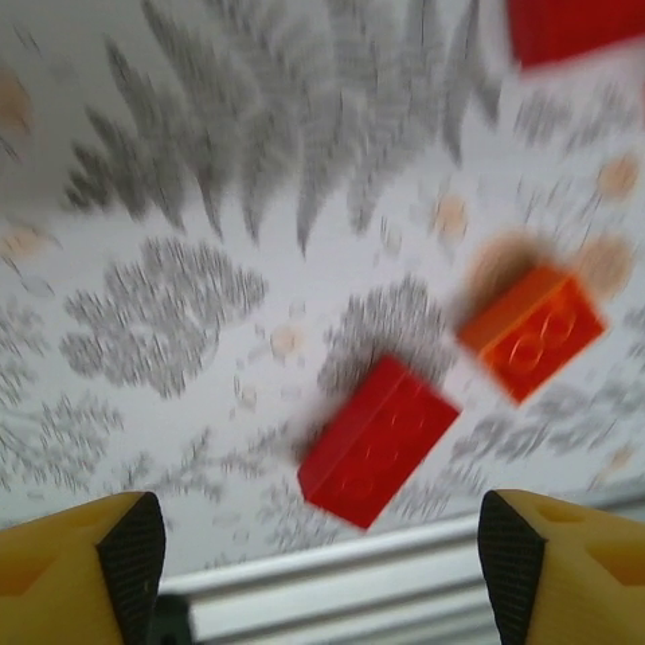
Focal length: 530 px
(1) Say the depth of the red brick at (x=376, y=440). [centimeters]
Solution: 19.8 cm
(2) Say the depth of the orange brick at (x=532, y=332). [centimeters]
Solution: 20.0 cm
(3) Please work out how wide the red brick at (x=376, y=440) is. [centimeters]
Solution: 3.7 cm
